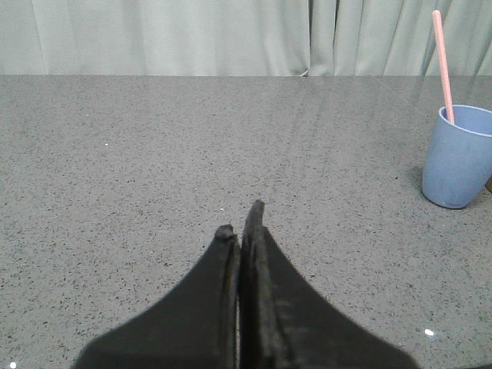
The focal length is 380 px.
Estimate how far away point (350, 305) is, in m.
0.328
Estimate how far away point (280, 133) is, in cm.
59.6
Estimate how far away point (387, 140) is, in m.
0.594
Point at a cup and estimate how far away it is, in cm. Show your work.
Pixel: (458, 161)
Opposite edges: (450, 207), (471, 106)
Apparent span = √((471 - 450)² + (207 - 106)²) = 103 px
Actual span ≈ 12.0 cm
Distance from the camera = focal length × actual span / apparent span = 380 × 12.0 / 103 = 44.3 cm
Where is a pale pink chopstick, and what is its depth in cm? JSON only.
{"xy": [436, 14], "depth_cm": 41.3}
